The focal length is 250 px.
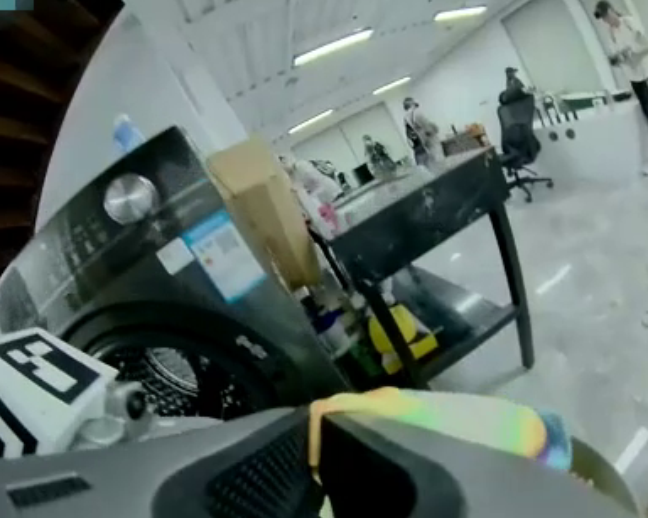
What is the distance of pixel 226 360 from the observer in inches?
13.78

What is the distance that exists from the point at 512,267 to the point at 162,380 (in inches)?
47.07

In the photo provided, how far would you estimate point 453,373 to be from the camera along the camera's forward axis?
1.013m

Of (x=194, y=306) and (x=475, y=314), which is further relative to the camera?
(x=475, y=314)

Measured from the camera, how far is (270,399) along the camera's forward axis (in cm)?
37.7

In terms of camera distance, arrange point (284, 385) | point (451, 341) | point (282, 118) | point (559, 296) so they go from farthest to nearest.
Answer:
point (282, 118) > point (559, 296) > point (451, 341) > point (284, 385)

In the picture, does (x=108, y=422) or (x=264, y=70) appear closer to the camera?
(x=108, y=422)

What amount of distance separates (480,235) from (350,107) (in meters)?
3.803

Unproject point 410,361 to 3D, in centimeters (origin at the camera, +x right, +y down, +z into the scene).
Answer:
(25.4, 29.6, 67.8)

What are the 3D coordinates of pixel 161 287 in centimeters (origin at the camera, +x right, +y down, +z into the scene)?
(-21.6, 3.5, 30.1)

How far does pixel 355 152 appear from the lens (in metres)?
4.756

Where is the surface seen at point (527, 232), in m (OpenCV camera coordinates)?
(1.617, -0.242, 1.717)

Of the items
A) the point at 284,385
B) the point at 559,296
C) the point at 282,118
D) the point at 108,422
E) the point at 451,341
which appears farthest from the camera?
the point at 282,118

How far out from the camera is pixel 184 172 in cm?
30.5

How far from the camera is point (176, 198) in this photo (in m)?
0.302

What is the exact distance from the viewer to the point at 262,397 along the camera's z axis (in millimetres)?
374

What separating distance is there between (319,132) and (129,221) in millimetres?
4980

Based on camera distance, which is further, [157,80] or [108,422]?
[157,80]

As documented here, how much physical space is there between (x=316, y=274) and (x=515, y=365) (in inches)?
37.01

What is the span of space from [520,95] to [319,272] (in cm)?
293.2

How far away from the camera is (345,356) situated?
1066 millimetres

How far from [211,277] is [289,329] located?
134 mm

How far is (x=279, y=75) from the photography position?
3.302m
